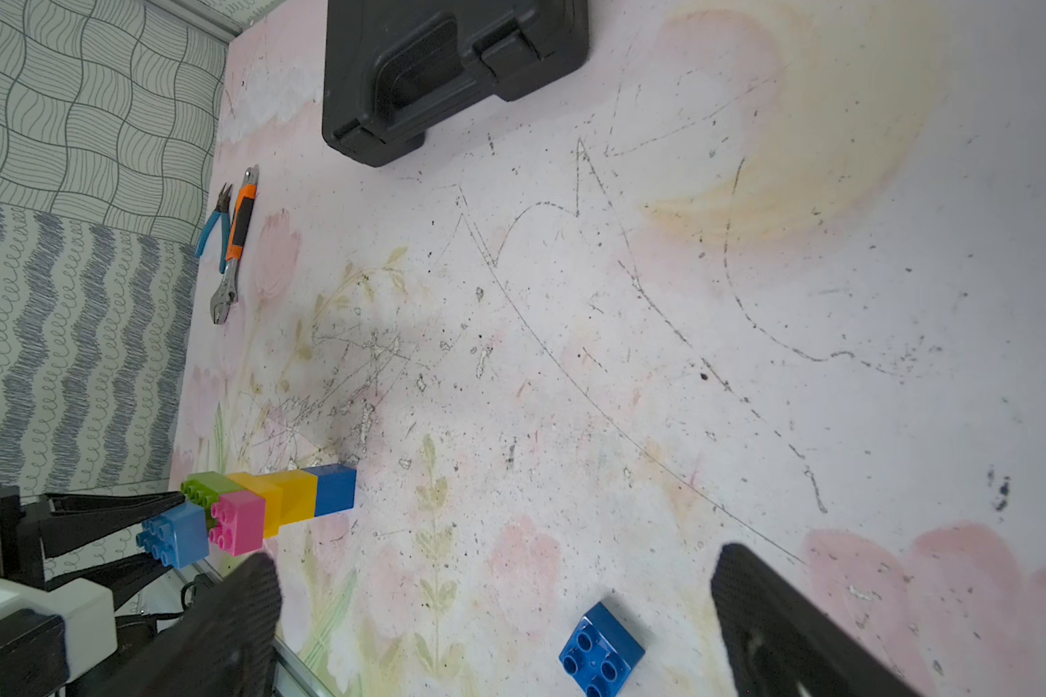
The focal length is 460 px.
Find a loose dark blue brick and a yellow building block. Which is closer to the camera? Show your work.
Loose dark blue brick: at (600, 656), depth ≈ 24.1 cm
Yellow building block: at (275, 505), depth ≈ 33.6 cm
Compare the depths: 24.1 < 33.6
Closer: loose dark blue brick
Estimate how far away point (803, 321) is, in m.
0.217
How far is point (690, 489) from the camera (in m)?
0.239
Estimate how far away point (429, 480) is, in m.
0.356
